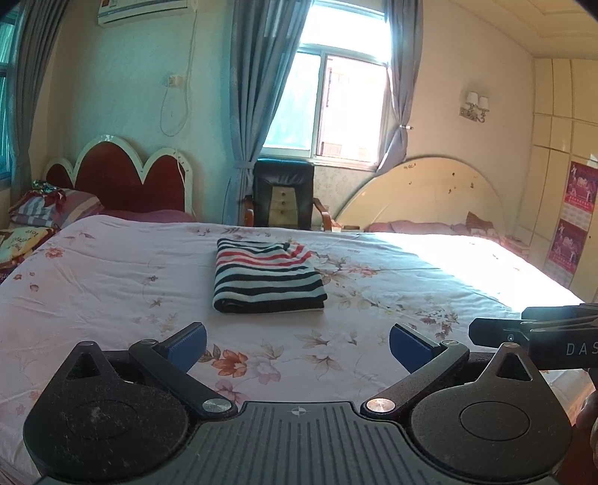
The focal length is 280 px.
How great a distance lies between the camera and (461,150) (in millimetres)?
2169

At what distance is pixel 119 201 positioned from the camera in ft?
6.093

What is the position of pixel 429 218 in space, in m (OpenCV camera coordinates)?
(1.206, -0.383, 2.380)

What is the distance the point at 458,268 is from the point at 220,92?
191.7 cm

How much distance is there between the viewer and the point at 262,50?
158.5 centimetres

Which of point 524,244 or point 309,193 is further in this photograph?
point 524,244

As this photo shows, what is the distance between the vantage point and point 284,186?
2011mm

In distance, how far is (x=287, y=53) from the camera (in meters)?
1.612

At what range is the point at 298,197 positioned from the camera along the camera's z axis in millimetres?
2052

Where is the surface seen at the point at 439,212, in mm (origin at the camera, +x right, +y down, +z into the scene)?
(1313, -444, 2373)

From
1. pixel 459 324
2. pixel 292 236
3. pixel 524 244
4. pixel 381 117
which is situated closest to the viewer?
pixel 459 324

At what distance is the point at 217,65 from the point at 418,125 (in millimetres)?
1679

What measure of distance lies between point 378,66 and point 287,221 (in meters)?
1.515

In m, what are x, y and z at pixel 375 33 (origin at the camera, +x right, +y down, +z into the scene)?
(0.632, -1.863, 1.690)

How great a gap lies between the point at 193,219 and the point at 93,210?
77.2 centimetres

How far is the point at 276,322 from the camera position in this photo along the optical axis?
1.691ft

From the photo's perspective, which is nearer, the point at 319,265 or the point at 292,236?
the point at 319,265

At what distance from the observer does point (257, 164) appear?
1.929 meters

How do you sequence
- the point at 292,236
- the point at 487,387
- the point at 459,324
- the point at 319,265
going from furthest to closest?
the point at 292,236 > the point at 319,265 > the point at 459,324 > the point at 487,387

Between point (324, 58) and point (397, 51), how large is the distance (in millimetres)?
604

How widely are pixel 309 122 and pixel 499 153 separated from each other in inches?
79.58

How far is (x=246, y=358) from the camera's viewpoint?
1.383ft

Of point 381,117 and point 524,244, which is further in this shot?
point 524,244
